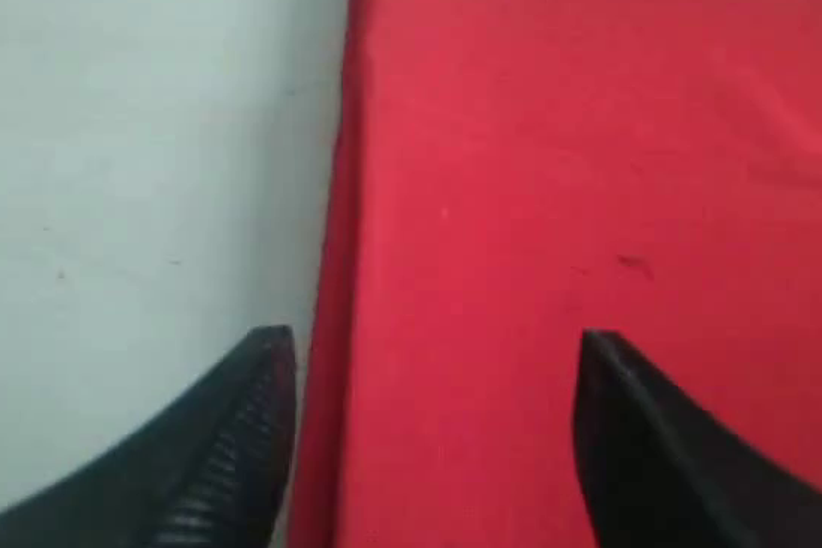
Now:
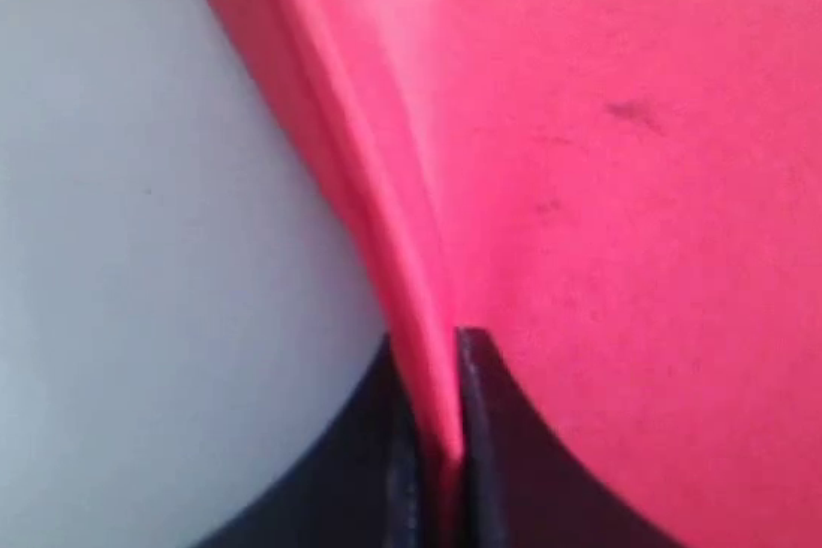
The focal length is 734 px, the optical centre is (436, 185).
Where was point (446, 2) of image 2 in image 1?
[506, 166]
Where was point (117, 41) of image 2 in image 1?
[310, 156]
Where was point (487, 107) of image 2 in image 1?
[521, 231]
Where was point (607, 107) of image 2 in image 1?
[596, 244]
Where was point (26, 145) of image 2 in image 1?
[251, 204]
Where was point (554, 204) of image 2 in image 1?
[554, 296]
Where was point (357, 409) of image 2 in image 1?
on the gripper
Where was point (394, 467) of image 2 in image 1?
on the gripper
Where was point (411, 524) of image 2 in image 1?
on the gripper
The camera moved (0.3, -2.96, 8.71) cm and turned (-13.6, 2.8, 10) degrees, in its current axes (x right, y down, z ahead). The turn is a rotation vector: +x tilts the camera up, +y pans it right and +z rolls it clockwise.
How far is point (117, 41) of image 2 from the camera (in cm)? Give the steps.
Same point in image 1: (310, 156)
Lens distortion: small
Corrected for the turn = (310, 156) rotated by (13.6, -2.8, -10) degrees = (249, 3)
Disparity in x = 249 - 117 = 132 px
Pixels from centre = 249 - 436 = -187 px
Depth = (focal length * move right - pixels from centre * move ahead) / disparity = (734 * 0.3 - (-187) * 8.71) / 132 = (220.2 - (-1628.77)) / 132 = 1848.97 / 132 = 14.0 cm
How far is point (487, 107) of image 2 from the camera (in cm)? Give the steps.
Same point in image 1: (521, 231)
Lens distortion: small
Corrected for the turn = (521, 231) rotated by (13.6, -2.8, -10) degrees = (477, 44)
Disparity in y = 44 - 107 = -63 px
Pixels from centre = 44 - 185 = -141 px
Depth = (focal length * move down - pixels from centre * move ahead) / disparity = (734 * (-2.96) - (-141) * 8.71) / (-63) = (-2172.64 - (-1228.11)) / (-63) = -944.53 / (-63) = 15.0 cm
